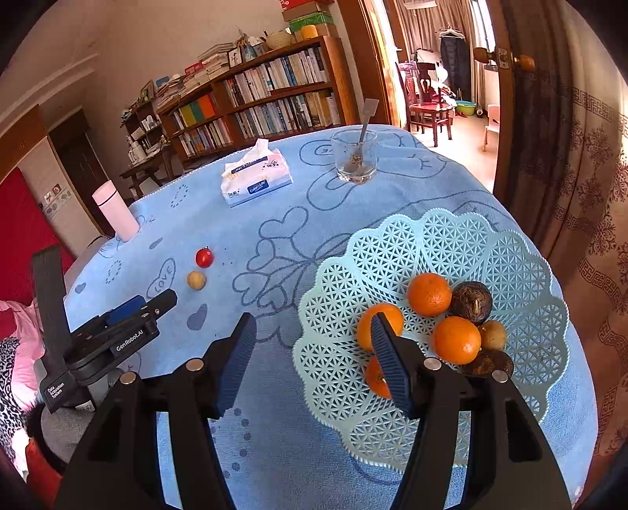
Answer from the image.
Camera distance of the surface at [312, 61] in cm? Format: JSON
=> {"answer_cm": 94.4}
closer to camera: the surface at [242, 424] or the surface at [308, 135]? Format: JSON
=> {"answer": "surface at [242, 424]"}
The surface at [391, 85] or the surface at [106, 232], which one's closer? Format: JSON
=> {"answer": "surface at [391, 85]"}
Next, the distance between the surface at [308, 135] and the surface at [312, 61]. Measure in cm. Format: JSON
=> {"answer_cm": 84.6}
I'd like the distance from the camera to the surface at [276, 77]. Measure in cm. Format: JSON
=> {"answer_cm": 108.2}
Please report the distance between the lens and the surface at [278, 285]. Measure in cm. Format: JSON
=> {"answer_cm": 27.0}
